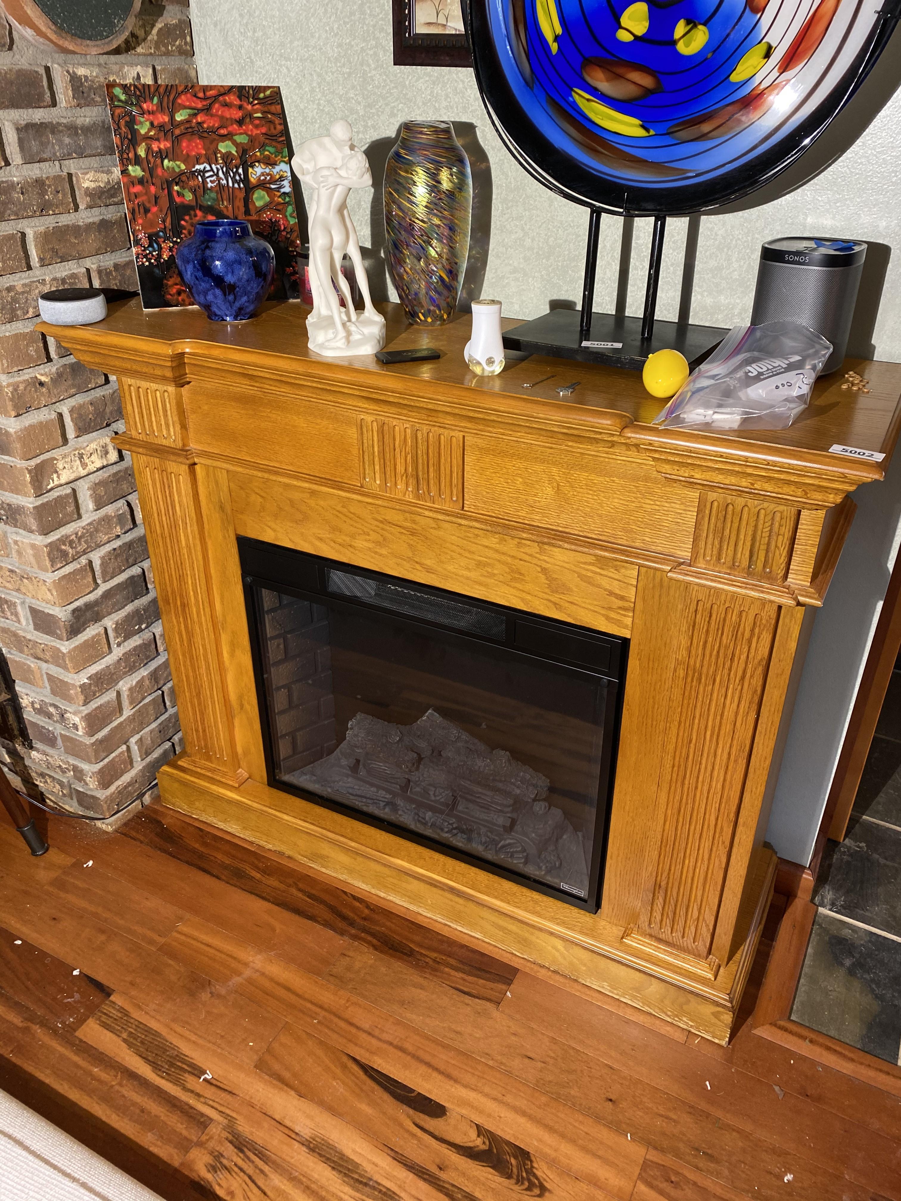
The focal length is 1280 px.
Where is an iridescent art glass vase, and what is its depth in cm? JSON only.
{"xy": [428, 220], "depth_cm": 161.2}
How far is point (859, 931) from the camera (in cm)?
193.7
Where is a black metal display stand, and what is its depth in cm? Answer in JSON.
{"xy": [614, 327], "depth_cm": 159.7}
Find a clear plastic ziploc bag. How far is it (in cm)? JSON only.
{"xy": [751, 380], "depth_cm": 139.4}
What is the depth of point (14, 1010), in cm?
179.1
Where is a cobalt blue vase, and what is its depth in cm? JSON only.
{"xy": [226, 269], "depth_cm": 166.7}
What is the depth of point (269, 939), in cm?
189.6
